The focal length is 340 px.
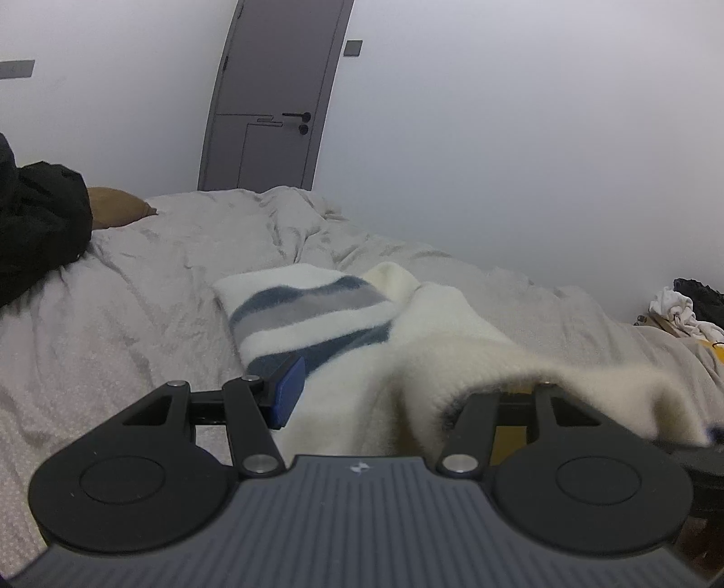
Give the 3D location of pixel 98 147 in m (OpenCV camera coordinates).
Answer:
(-1.438, -0.776, 1.301)

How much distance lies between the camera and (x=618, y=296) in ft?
3.689

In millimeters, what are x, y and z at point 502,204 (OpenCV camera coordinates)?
(557, -356, 1290)

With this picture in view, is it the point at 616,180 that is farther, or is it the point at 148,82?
the point at 148,82

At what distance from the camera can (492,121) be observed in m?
1.214

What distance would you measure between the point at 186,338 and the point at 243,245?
32.7cm

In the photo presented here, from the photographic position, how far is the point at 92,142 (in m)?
1.254

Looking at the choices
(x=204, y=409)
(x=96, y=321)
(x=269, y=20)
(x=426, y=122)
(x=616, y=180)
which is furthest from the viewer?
(x=269, y=20)

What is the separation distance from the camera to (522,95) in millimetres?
1117

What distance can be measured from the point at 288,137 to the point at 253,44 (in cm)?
76.7

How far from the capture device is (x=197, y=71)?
167.1 cm

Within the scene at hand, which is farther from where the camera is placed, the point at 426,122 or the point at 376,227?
the point at 376,227

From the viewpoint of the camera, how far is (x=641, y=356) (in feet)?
1.628

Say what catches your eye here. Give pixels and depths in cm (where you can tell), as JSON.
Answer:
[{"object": "grey door", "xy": [275, 99], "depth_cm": 169.8}, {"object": "black garment", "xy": [36, 225]}, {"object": "brown pillow", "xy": [115, 208], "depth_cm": 60.6}, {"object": "rumpled grey duvet", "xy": [136, 307], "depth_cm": 35.3}, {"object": "cream fleece garment", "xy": [434, 362]}]

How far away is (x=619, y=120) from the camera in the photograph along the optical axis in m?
0.942

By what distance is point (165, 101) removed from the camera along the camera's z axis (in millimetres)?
1575

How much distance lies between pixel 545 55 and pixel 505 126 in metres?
0.386

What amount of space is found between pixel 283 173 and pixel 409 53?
93.3 cm
